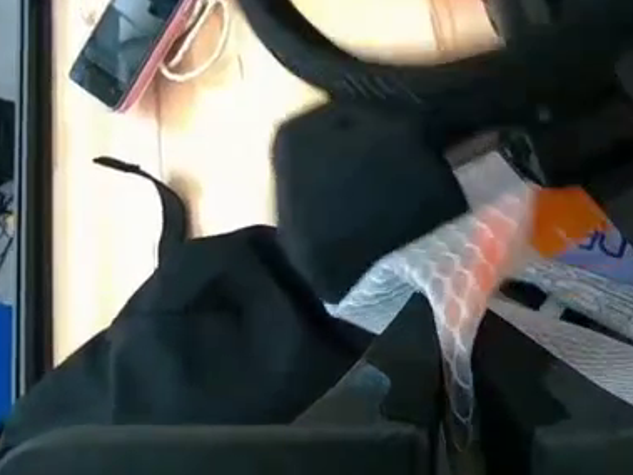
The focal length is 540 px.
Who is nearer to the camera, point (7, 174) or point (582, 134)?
Point (582, 134)
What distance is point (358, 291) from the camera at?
Approx. 11.0 cm
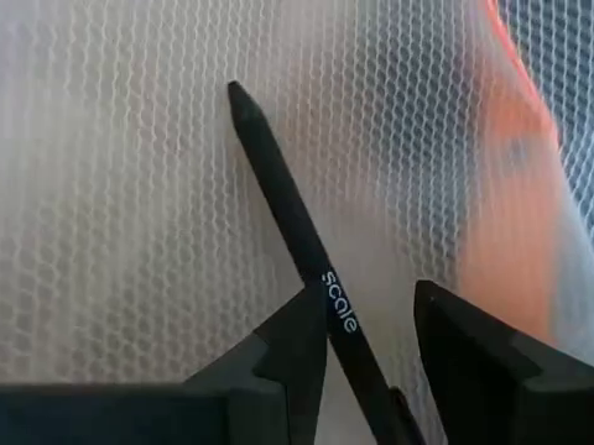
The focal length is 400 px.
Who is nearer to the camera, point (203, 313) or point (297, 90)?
Point (203, 313)
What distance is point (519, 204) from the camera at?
Approx. 14.4 cm
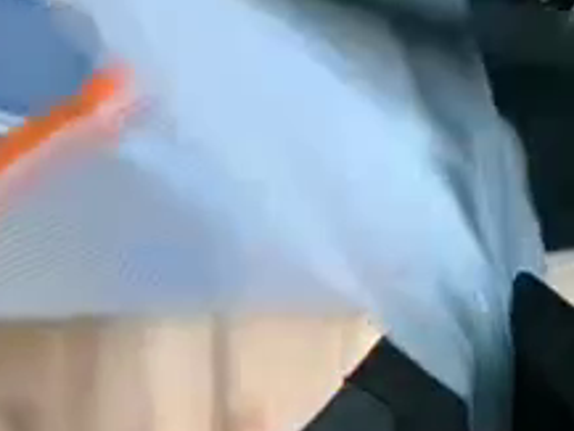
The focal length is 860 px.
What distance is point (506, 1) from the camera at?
Approx. 40.7 cm
